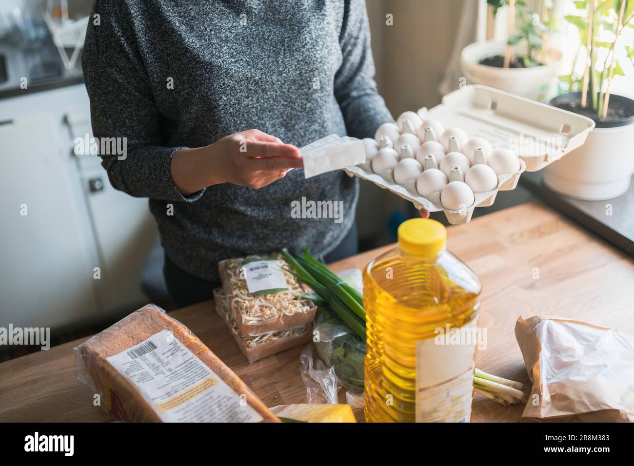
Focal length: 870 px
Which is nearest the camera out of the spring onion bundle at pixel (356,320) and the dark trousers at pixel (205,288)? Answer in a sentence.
Checking the spring onion bundle at pixel (356,320) against the dark trousers at pixel (205,288), the one with less depth is the spring onion bundle.

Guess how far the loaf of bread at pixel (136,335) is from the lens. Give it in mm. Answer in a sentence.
Seen from the camera, the loaf of bread at pixel (136,335) lies at a depth of 947 millimetres.

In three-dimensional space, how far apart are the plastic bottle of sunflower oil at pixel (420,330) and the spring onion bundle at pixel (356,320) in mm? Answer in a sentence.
The plastic bottle of sunflower oil at pixel (420,330) and the spring onion bundle at pixel (356,320) are 201 millimetres apart.

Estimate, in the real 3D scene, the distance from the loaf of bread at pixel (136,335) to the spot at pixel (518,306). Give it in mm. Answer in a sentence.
Measured in 3D, the distance from the loaf of bread at pixel (136,335) to the spot at pixel (518,306) is 492 millimetres.

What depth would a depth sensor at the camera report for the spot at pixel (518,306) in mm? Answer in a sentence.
The camera's distance to the spot at pixel (518,306) comes out to 1127 millimetres.

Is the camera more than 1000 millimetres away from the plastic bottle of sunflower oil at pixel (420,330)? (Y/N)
N

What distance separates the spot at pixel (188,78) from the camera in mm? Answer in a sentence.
The spot at pixel (188,78) has a depth from the camera of 1080 millimetres.

